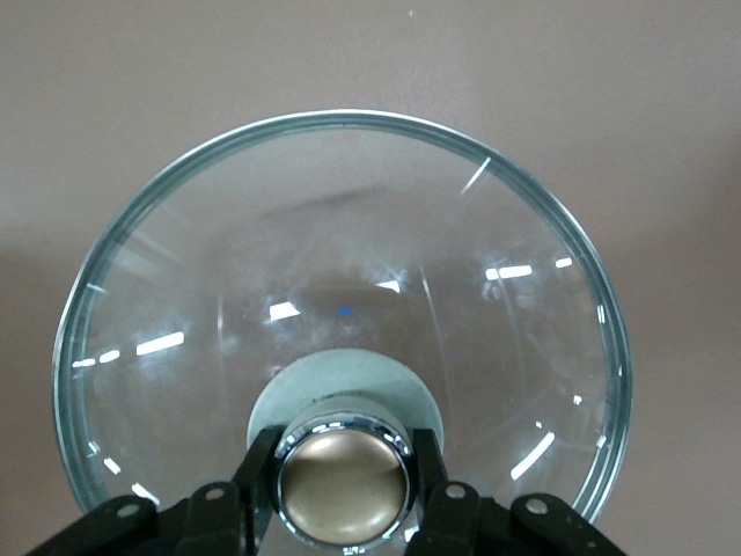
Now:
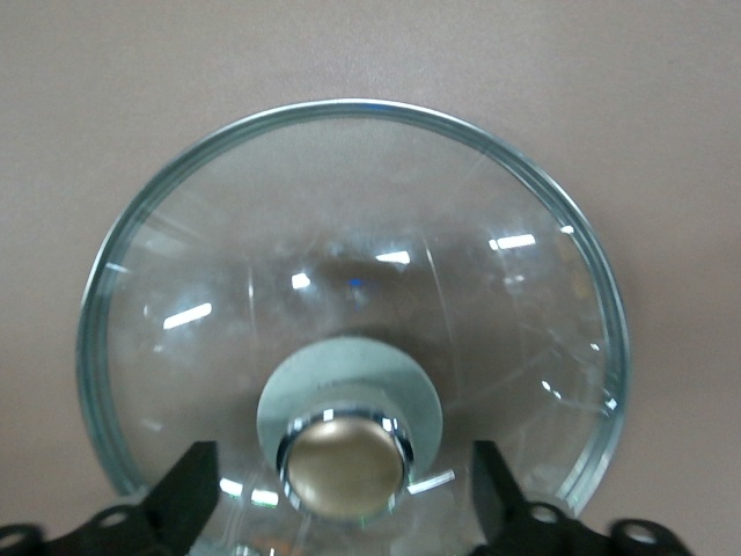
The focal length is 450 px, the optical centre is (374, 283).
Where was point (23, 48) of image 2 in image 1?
[185, 150]
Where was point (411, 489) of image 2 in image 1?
hidden
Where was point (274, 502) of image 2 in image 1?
hidden
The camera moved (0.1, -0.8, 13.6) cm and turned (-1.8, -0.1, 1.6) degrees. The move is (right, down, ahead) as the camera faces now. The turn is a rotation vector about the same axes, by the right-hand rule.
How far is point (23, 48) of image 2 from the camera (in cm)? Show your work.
Same point in image 1: (185, 150)
Lens distortion: small
Without the rotation = (185, 150) rotated by (1.8, 0.1, -1.6) degrees = (180, 140)
Disparity in x = 180 - 23 = 157 px
Pixels from centre = 180 - 374 = -194 px
Depth = (focal length · move right - pixels from centre · move ahead) / disparity = (450 · 0.1 - (-194) · 13.6) / 157 = (45 - (-2638.4)) / 157 = 2683.4 / 157 = 17.1 cm
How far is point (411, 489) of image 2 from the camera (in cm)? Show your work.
Same point in image 1: hidden, so can't triangulate
Estimated depth ≈ 21.3 cm
